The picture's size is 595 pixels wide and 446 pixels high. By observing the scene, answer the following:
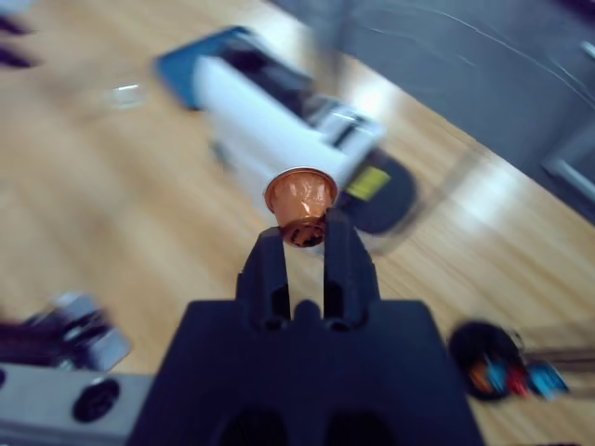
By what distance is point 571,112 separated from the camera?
1712 mm

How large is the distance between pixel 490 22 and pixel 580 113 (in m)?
0.95

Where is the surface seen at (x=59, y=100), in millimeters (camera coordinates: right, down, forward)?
(-473, -261, 518)

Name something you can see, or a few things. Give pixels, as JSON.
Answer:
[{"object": "sharper orange capsule", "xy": [300, 199]}]

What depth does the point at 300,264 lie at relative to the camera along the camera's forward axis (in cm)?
43.5

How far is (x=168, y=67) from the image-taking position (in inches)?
22.40

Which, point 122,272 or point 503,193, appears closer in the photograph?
point 122,272

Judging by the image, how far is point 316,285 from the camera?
0.42 meters

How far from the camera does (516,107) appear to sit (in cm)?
168.6

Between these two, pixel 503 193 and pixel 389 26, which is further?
pixel 389 26

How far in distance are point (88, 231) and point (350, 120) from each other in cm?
42.8

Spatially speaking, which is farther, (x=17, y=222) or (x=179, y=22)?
(x=179, y=22)

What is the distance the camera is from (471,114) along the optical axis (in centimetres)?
163.0

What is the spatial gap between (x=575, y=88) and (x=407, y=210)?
99.39 inches

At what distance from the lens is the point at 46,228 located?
0.42 meters

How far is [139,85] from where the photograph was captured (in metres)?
0.55

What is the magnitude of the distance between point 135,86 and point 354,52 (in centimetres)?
162.7

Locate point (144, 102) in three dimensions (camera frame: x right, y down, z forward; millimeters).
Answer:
(-311, -259, 531)
